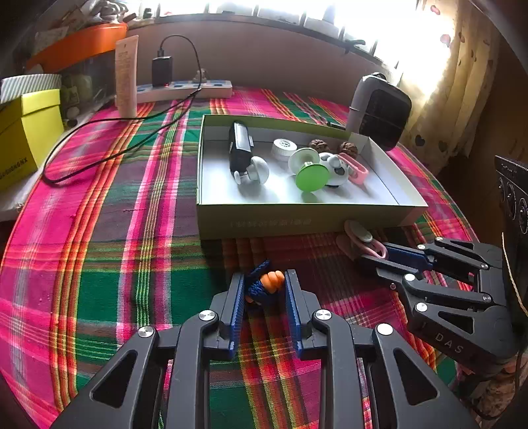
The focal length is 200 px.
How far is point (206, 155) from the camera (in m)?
0.202
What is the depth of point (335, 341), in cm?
6.2
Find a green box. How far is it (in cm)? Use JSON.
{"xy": [230, 209], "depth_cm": 11.9}
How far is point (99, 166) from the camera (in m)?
0.169
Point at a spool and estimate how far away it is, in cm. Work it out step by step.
Location: (312, 175)
Edges: (298, 149), (318, 189)
Span in pixels = sqrt((318 - 298)**2 + (189 - 149)**2) = 45 px
True span ~ 4.3 cm
Distance from the camera = focal length * true span / span in pixels = 200 * 4.3 / 45 = 19.1 cm
